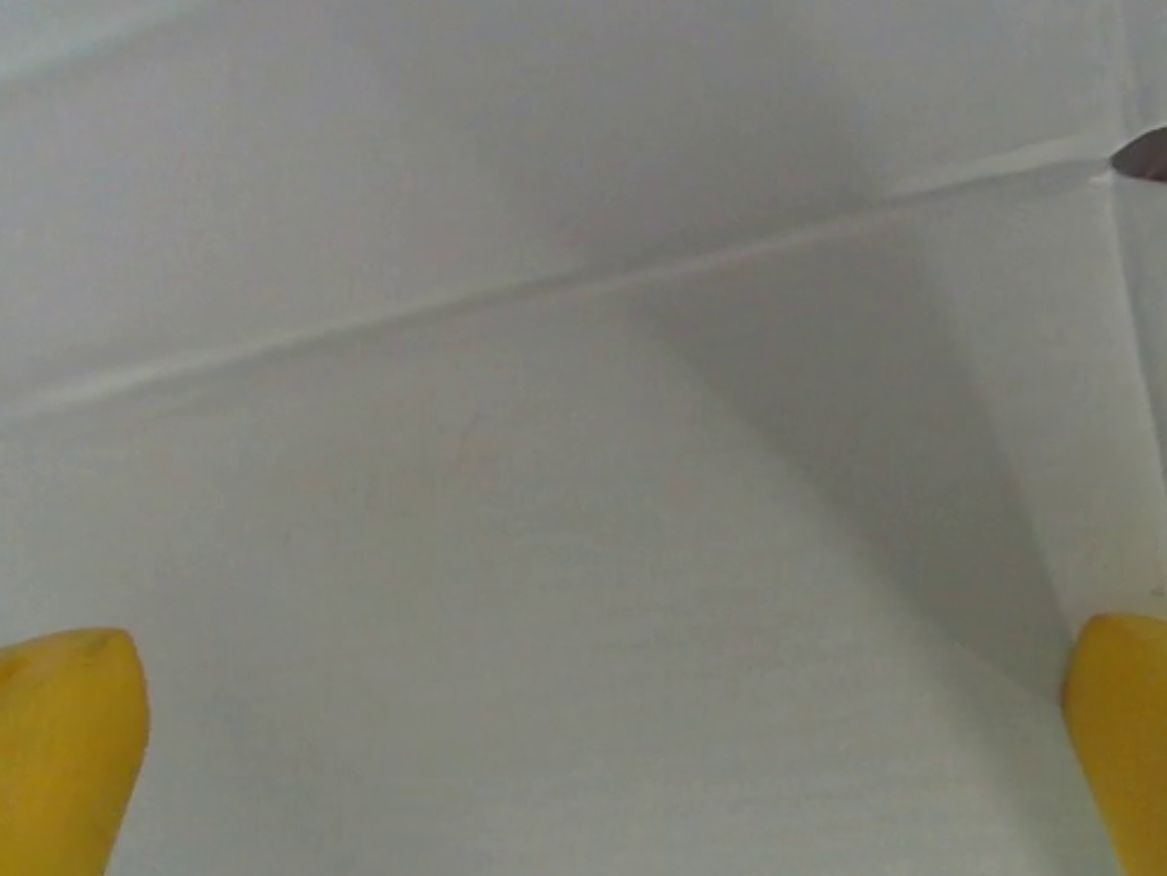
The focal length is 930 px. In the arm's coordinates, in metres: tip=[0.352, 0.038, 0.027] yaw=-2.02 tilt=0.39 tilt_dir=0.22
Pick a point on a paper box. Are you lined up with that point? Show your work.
Paper box: pixel (501, 253)
Spot straight below the gripper: (626, 611)
Offset right in the image ≈ -0.014 m
Offset up in the image ≈ 0.040 m
Image right, in the arm's axes = (cos(yaw), sin(yaw)) = (cos(-2.02), sin(-2.02)) = (-0.434, -0.901)
Image up, in the arm's axes = (-sin(yaw), cos(yaw)) = (0.901, -0.434)
Move = offset right · image right + offset up · image up = -0.014 · (-0.434, -0.901) + 0.040 · (0.901, -0.434) = (0.042, -0.005) m
New position = tip + move = (0.352, 0.038) + (0.042, -0.005) = (0.394, 0.033) m
Distance to move = √(0.042² + (-0.005)²) = 0.042 m
Lined up (within 0.02 m)? 0.042 ≥ 0.02, so no
